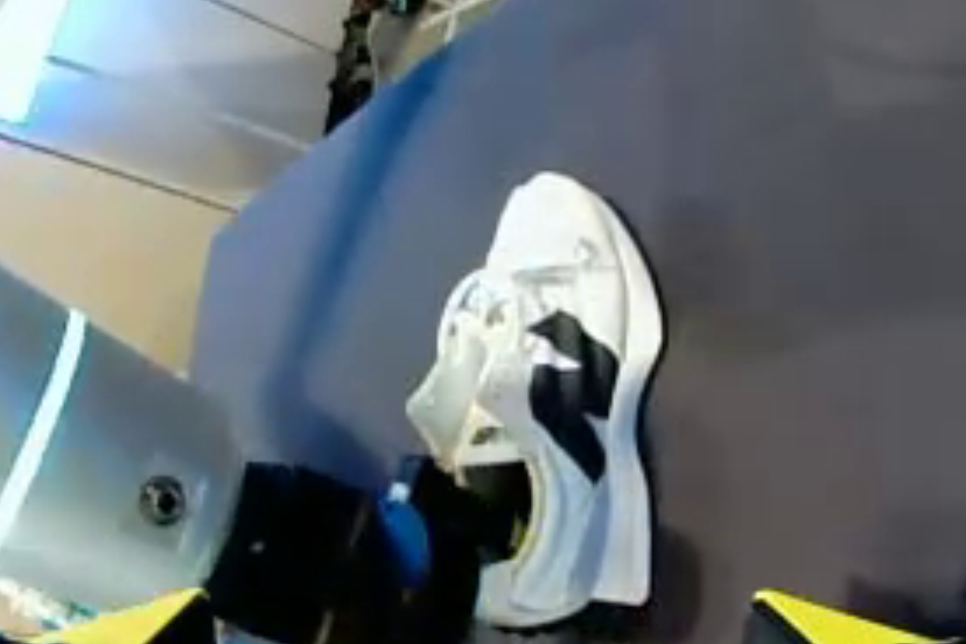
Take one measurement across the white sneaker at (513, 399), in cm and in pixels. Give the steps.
Physical span ≈ 13.0 cm
Edges: (415, 394), (638, 406)
Span in the image = √((638 - 415)² + (406 - 394)²) = 223 px
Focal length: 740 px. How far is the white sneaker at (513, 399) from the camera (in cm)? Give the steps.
Distance = focal length · physical span / span in the image = 740 · 13.0 / 223 = 43.1 cm
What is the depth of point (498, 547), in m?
0.38
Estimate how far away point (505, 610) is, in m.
0.37
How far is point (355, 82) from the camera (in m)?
2.78
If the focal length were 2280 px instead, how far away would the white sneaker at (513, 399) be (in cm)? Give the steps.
Distance = focal length · physical span / span in the image = 2280 · 13.0 / 223 = 132.9 cm
